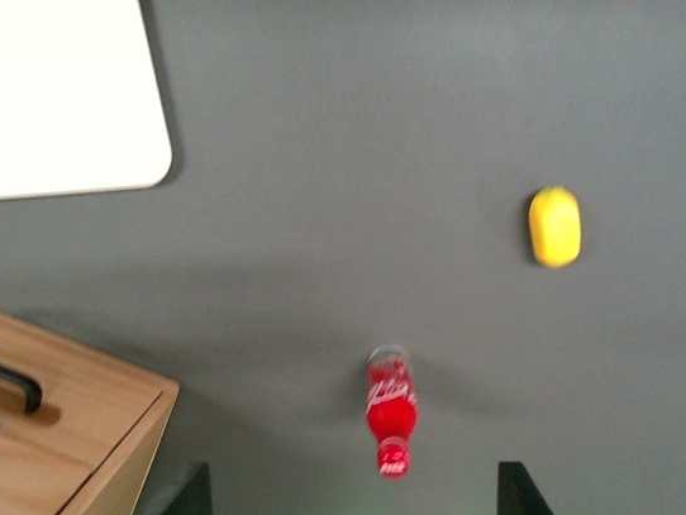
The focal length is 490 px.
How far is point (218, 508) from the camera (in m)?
0.665
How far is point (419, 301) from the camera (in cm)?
56.3
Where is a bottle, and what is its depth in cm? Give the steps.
Pixel: (391, 416)
Edges: (367, 411), (417, 411)
Apparent size = 417 - 367 = 50 px
True size ~ 4.9 cm
Distance = focal length * true size / apparent size = 490 * 4.9 / 50 = 48.0 cm
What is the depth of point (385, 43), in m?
0.468
